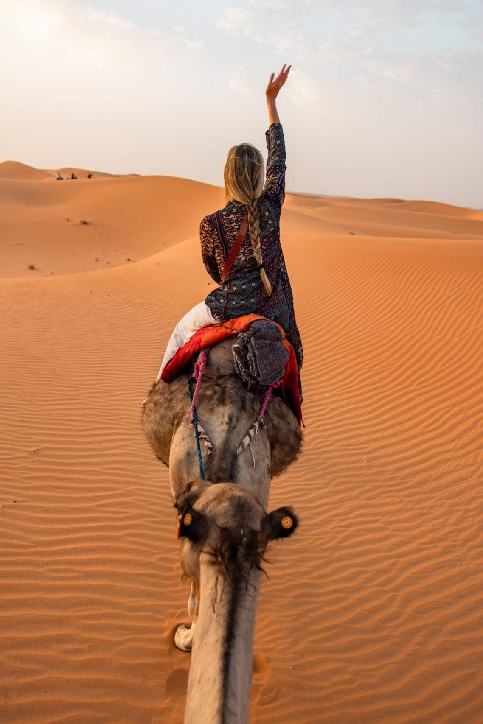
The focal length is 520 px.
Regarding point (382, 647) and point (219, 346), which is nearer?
point (219, 346)

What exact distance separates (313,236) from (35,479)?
15325 millimetres

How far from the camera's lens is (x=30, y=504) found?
5271 mm

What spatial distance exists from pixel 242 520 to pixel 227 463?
1.92 ft

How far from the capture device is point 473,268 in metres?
13.5

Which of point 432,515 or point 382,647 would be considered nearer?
point 382,647

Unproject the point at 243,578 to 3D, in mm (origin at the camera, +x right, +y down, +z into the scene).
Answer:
(8, 769, 1836)

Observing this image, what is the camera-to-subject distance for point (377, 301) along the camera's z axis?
42.4ft

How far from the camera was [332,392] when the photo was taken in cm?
954

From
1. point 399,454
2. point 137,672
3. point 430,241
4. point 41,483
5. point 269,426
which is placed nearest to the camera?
point 269,426

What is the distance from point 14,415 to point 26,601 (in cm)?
347

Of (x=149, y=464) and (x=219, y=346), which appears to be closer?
(x=219, y=346)

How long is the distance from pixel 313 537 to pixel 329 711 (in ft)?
7.11

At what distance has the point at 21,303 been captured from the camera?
12543 millimetres

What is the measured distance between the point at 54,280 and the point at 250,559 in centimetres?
1513

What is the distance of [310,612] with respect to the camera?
466cm

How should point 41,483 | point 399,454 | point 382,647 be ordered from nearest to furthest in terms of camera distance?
point 382,647
point 41,483
point 399,454

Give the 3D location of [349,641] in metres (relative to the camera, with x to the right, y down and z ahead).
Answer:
(0.91, 2.36, 4.39)

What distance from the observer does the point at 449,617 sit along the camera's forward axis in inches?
187

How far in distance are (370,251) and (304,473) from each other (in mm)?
10575

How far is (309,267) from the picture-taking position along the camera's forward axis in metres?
15.6

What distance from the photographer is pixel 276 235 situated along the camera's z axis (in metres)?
3.09

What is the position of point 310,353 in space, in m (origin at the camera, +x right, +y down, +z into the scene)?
(1.47, -0.19, 11.04)
